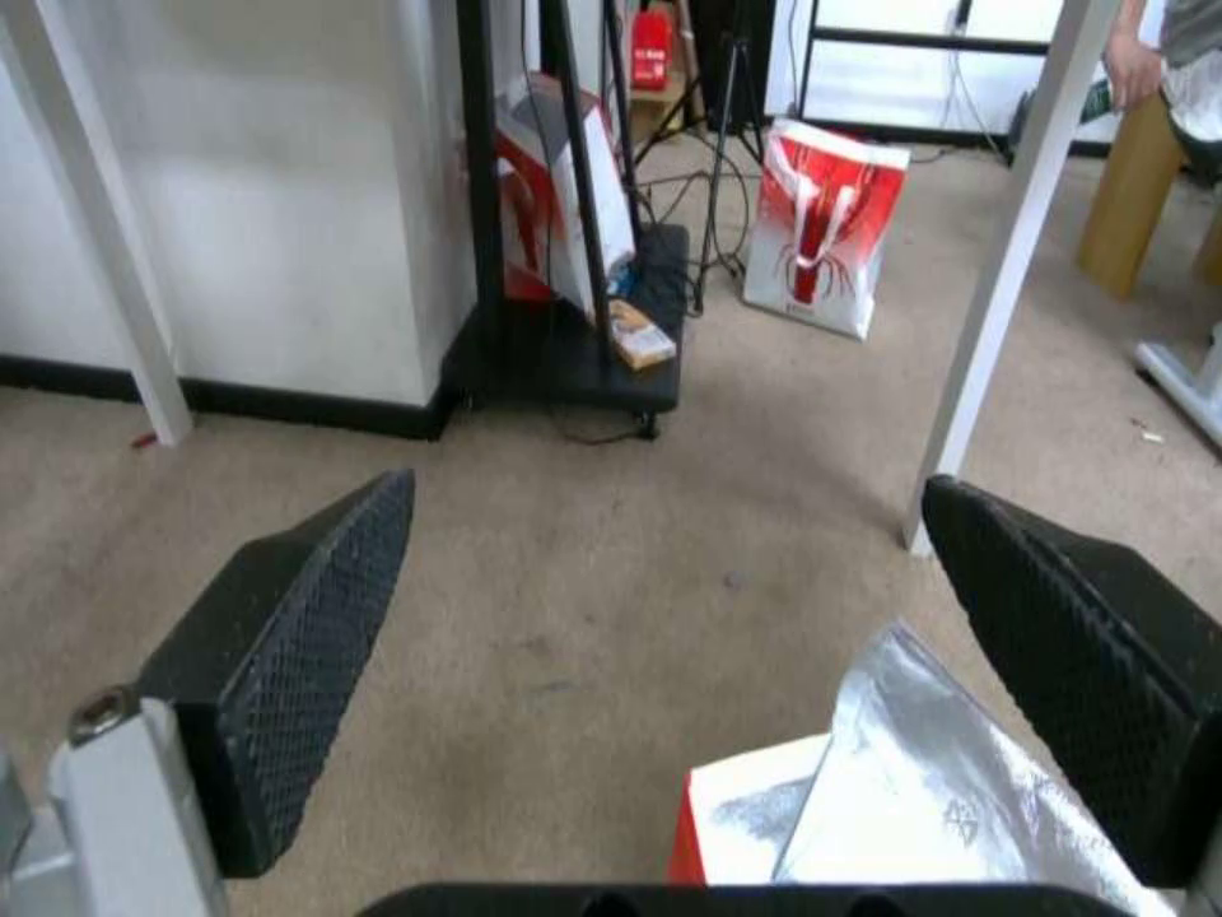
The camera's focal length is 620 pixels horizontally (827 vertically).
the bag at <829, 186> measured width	0.268m
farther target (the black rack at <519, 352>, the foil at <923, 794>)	The black rack
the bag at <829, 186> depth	1.287m
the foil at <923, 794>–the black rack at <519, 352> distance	0.867m
